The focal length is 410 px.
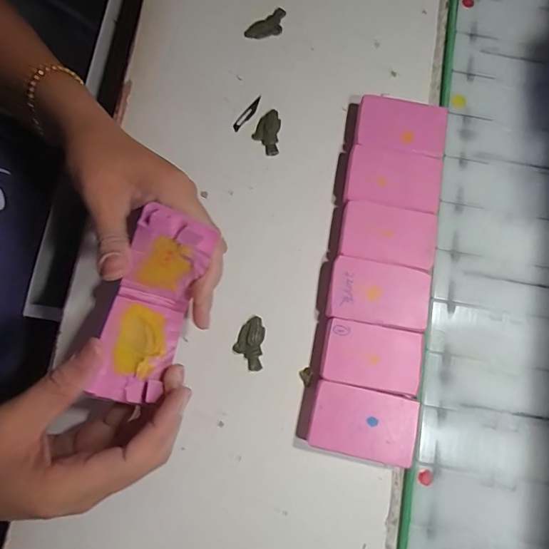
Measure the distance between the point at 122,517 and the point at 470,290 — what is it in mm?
291

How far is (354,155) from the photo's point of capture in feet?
1.04

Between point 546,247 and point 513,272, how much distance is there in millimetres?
35

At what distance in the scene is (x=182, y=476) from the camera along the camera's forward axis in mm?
287

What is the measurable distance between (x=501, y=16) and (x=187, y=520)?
0.47 metres

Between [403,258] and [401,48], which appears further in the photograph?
[401,48]

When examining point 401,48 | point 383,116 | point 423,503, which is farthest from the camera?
point 401,48

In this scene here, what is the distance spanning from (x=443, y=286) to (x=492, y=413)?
9.5 centimetres

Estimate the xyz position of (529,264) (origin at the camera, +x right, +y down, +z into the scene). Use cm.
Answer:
(19.3, -0.8, 31.4)

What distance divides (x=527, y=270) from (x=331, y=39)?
9.67 inches

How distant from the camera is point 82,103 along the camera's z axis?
0.28 m

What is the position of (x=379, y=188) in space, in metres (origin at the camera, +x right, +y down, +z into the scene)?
(0.079, -0.064, 0.310)

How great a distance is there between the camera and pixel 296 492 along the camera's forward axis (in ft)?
0.94

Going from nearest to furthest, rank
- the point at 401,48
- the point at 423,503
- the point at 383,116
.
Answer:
1. the point at 423,503
2. the point at 383,116
3. the point at 401,48

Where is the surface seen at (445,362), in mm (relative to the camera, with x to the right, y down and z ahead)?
(123, 63, 298)

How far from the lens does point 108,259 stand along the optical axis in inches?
9.29

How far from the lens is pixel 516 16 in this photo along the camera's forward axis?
0.35 meters

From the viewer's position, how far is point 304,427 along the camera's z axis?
294 millimetres

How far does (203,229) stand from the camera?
0.23 metres

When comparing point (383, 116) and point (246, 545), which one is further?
point (383, 116)

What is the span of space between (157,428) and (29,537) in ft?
0.49

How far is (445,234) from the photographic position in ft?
1.03
